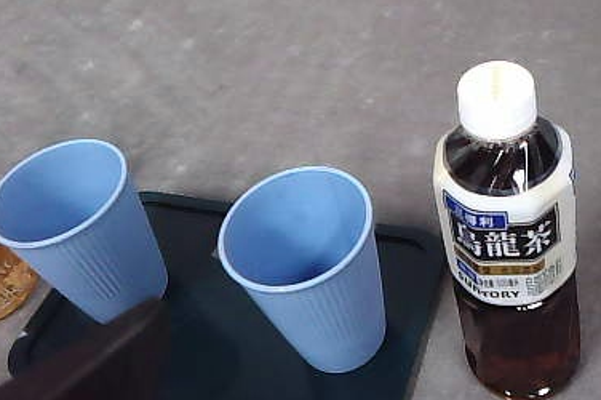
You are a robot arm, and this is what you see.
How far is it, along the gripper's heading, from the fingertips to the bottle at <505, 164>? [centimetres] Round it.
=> Ignoring sideways offset, the bottle at <505, 164> is ahead of the fingertips along the gripper's axis by 16 centimetres.
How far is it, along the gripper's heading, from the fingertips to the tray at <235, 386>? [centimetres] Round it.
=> Ignoring sideways offset, the tray at <235, 386> is ahead of the fingertips along the gripper's axis by 25 centimetres.
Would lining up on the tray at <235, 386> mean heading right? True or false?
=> false
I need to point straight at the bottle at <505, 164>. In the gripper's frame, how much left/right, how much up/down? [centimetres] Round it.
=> In gripper coordinates, pointing the fingers straight at the bottle at <505, 164> calls for a shift of 5 centimetres right and 4 centimetres down.
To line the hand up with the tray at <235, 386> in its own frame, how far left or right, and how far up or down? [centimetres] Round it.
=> Aligning the claw with the tray at <235, 386> in the tool frame takes 9 centimetres left and 22 centimetres down.
